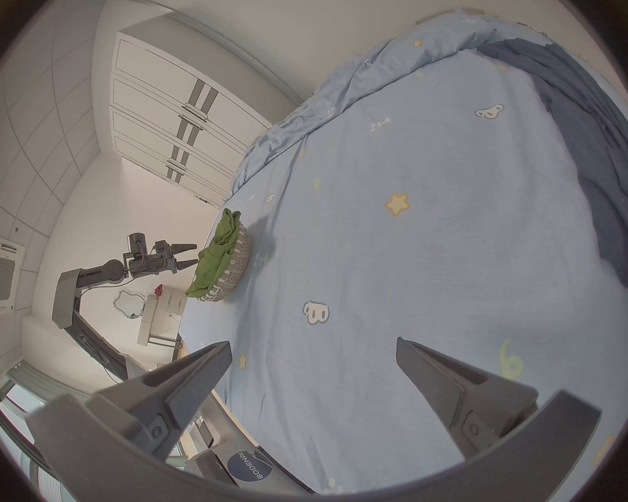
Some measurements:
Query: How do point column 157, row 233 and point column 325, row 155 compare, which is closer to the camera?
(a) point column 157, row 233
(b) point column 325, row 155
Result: (b)
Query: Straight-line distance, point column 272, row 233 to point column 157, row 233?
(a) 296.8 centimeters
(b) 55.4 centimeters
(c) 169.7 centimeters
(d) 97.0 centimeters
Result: (a)
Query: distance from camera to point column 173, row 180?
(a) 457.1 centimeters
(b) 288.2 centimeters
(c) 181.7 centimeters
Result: (c)
